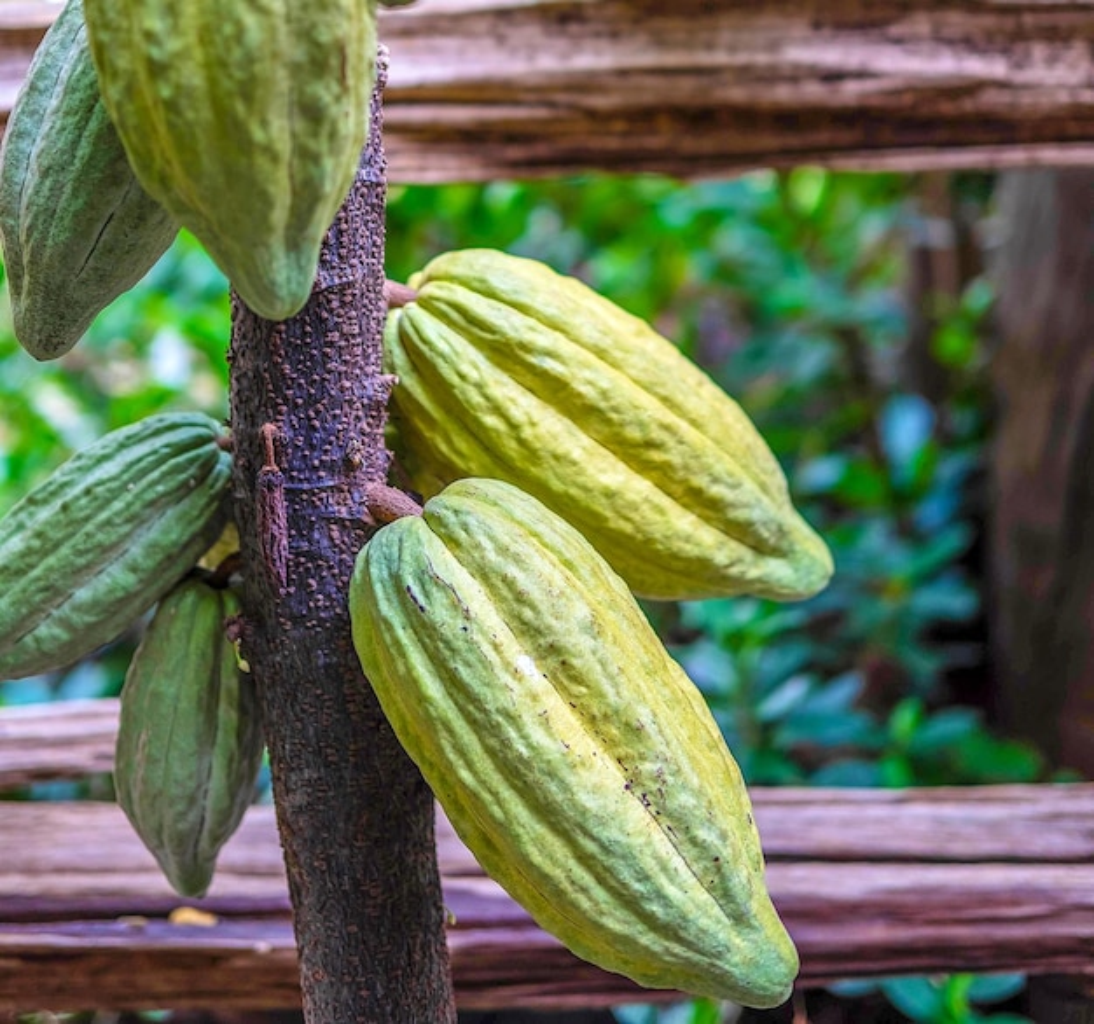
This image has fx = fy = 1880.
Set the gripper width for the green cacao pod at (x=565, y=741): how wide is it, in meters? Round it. 0.08 meters
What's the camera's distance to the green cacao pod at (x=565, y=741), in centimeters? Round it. 56 centimeters
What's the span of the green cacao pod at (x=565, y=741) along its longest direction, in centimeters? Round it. 18 centimeters
